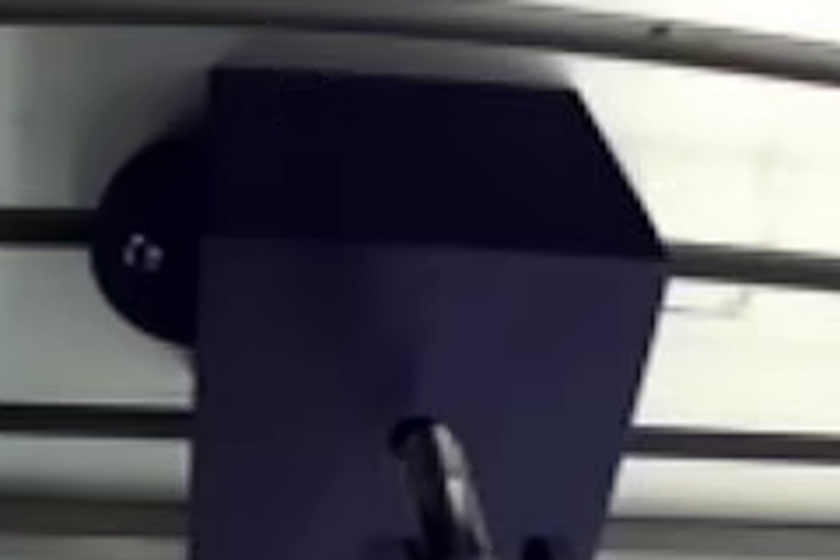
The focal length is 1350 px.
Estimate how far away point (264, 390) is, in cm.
21.6
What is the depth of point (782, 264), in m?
0.288
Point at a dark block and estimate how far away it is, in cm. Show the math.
Position in the image: (435, 271)
Edges: (201, 330), (645, 351)
Size in the image = √((645 − 201)² + (351 − 330)²) = 444 px
Real size ≈ 7.2 cm
Distance from the camera = focal length × real size ÷ size in the image = 1350 × 7.2 ÷ 444 = 21.9 cm
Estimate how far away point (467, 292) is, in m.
0.206
